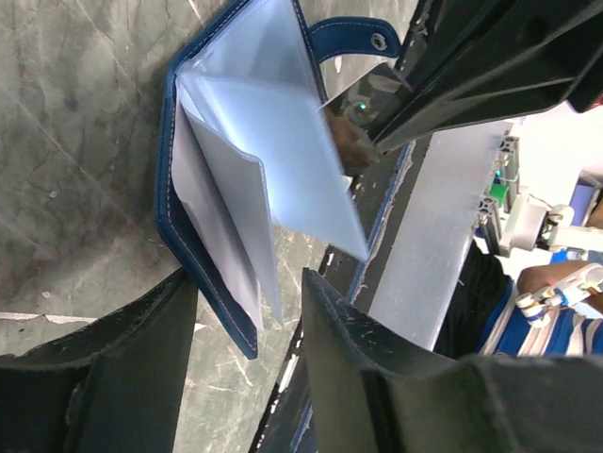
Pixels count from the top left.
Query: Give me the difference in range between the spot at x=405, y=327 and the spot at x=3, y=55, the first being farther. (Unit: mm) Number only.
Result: 453
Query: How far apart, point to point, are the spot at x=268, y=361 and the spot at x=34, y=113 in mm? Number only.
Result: 218
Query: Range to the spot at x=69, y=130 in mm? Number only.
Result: 128
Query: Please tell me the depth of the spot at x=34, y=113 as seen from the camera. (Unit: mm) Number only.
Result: 118
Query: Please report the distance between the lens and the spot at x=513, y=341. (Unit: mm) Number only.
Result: 942
